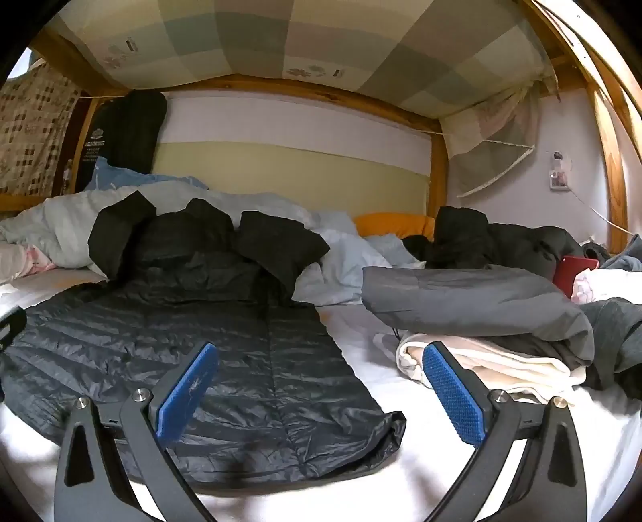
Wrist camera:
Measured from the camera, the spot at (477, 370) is 23 centimeters away.
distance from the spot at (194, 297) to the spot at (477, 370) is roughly 46 centimeters
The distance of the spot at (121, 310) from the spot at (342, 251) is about 53 centimeters.
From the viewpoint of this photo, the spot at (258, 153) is 99 centimeters away.
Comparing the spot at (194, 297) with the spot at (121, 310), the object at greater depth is the spot at (194, 297).
